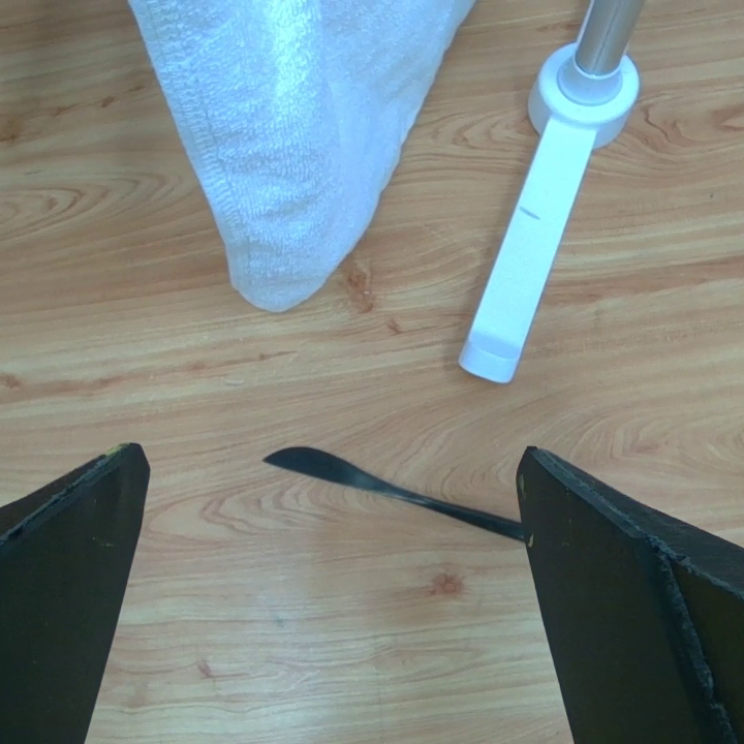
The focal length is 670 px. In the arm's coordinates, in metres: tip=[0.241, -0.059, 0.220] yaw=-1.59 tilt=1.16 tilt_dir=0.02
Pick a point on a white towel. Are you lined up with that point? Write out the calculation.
White towel: pixel (296, 79)
Where the gripper would land if lowered straight down: (367, 526)
Gap right in the image ≈ -0.017 m
Gap up in the image ≈ 0.132 m
Image right, in the arm's axes = (cos(yaw), sin(yaw)) = (cos(-1.59), sin(-1.59)) = (-0.019, -1.000)
Image up, in the arm's axes = (-sin(yaw), cos(yaw)) = (1.000, -0.019)
Move = gap right × image right + gap up × image up = -0.017 × (-0.019, -1.000) + 0.132 × (1.000, -0.019) = (0.132, 0.014) m
Target = tip + move = (0.241, -0.059) + (0.132, 0.014) = (0.373, -0.045) m
Distance to move = √(0.132² + 0.014²) = 0.133 m
Lined up (within 0.02 m)? 0.133 ≥ 0.02, so no
